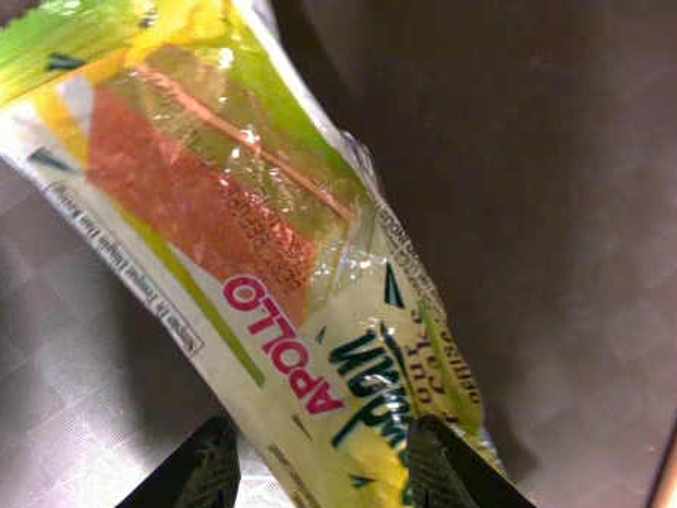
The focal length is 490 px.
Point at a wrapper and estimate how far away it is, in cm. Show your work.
Position in the image: (140, 102)
Opposite edges: (157, 315), (353, 146)
Size in the image = sqrt((353 - 157)^2 + (315 - 146)^2) = 259 px
Actual size: about 4.4 cm
Depth = focal length * actual size / size in the image = 490 * 4.4 / 259 = 8.3 cm
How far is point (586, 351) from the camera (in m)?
0.104
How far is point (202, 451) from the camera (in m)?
0.080
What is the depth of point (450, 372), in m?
0.092
